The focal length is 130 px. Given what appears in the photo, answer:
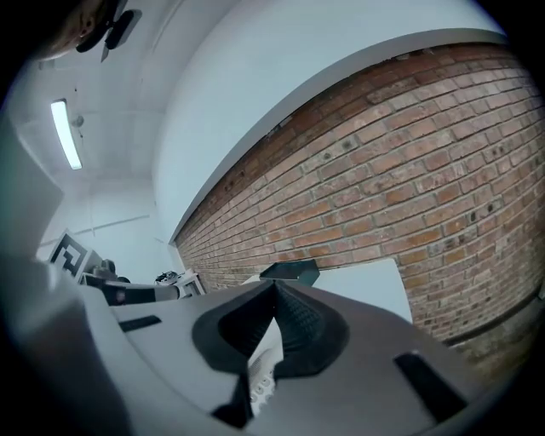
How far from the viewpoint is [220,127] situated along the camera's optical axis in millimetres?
560

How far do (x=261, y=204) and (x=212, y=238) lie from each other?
2.348 ft

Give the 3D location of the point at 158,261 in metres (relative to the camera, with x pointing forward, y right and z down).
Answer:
(2.049, -2.365, 0.900)

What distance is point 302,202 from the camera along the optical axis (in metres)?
0.550

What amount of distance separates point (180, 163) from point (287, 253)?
115.8cm

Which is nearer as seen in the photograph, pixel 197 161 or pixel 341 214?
pixel 341 214

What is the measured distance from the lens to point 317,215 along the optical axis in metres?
0.524

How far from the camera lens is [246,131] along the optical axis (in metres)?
0.474

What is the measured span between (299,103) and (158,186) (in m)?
2.541

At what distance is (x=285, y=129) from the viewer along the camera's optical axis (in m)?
0.519

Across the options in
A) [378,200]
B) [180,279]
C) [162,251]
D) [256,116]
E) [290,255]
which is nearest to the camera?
[378,200]

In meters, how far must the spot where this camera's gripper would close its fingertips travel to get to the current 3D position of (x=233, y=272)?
1.053

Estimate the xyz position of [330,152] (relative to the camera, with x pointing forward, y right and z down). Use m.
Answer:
(0.440, 0.218, -0.251)

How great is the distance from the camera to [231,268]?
1033 mm

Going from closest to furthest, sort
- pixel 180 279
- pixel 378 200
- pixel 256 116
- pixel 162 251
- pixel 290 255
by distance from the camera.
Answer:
pixel 378 200 → pixel 256 116 → pixel 290 255 → pixel 180 279 → pixel 162 251

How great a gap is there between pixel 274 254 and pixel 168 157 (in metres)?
1.660

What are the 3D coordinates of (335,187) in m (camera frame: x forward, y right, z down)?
(0.460, 0.234, -0.116)

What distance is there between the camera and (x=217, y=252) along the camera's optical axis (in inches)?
43.99

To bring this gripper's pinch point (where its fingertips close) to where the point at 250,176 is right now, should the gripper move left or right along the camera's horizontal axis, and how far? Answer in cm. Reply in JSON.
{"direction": "left", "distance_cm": 12.3}

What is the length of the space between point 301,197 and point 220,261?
0.994m

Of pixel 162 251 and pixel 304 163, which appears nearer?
pixel 304 163

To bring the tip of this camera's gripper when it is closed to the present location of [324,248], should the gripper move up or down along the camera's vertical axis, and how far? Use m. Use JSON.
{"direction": "down", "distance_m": 0.078}

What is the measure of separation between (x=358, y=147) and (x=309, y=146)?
0.189 meters

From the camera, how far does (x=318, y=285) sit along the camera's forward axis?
449mm

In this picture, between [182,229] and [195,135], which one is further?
[182,229]

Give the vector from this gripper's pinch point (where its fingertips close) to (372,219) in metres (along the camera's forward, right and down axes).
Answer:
(0.295, 0.364, -0.049)

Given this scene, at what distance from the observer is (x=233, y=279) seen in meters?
1.053
